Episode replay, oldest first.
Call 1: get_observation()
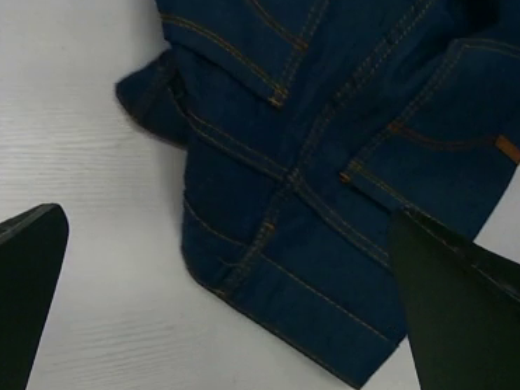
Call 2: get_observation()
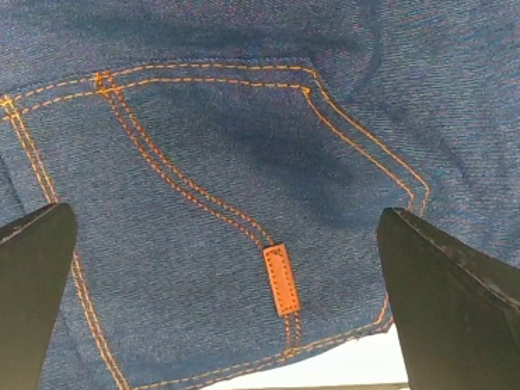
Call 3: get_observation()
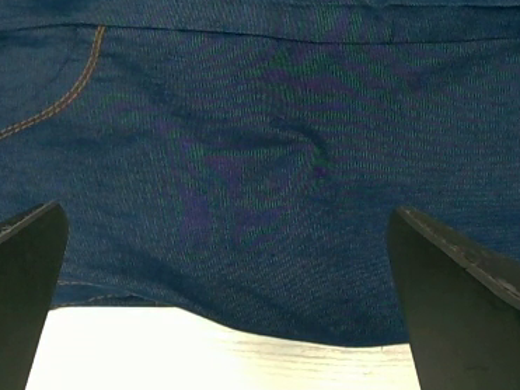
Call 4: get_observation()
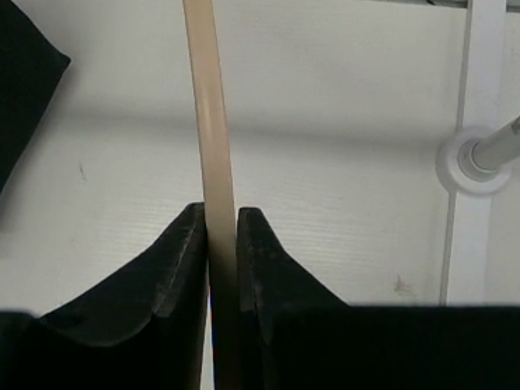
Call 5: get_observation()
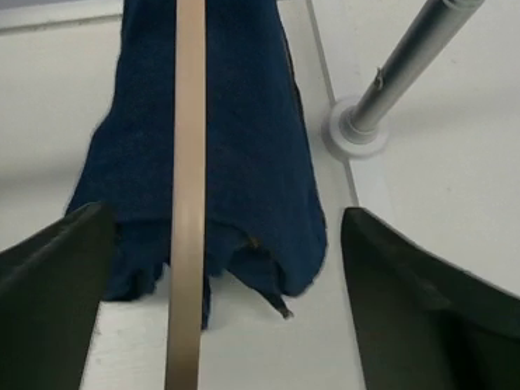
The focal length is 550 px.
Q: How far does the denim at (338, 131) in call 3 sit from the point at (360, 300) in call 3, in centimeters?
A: 9.7 cm.
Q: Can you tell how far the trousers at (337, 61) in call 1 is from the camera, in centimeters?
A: 36.8 cm.
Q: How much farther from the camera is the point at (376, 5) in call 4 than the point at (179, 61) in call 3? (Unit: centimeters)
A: 18.0 cm.
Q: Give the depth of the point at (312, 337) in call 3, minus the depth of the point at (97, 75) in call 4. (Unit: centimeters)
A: -18.3 cm.
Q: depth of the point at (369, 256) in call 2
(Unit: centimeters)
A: 25.0 cm.
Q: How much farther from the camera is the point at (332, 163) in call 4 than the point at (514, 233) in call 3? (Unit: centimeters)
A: 18.3 cm.
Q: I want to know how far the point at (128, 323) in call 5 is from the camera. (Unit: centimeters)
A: 46.4 cm.
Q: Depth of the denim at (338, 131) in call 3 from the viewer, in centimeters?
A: 31.5 cm.
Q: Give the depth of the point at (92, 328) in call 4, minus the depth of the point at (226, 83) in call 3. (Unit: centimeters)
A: -25.3 cm.
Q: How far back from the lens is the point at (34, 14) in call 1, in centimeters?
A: 34.9 cm.
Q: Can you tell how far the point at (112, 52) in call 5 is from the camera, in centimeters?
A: 51.4 cm.
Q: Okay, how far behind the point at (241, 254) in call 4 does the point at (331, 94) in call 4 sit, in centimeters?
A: 38.2 cm.
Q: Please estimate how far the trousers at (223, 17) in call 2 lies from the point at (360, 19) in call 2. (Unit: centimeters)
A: 5.4 cm.
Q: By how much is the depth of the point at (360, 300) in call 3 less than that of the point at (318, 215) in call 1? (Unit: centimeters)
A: 8.3 cm.
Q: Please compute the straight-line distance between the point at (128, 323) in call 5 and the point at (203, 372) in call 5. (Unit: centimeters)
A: 7.5 cm.
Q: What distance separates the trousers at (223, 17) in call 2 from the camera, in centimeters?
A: 20.8 cm.
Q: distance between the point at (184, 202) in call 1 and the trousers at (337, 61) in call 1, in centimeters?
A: 14.0 cm.
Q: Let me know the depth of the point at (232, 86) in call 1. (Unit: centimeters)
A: 33.6 cm.
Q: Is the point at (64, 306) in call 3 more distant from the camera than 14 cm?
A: Yes.
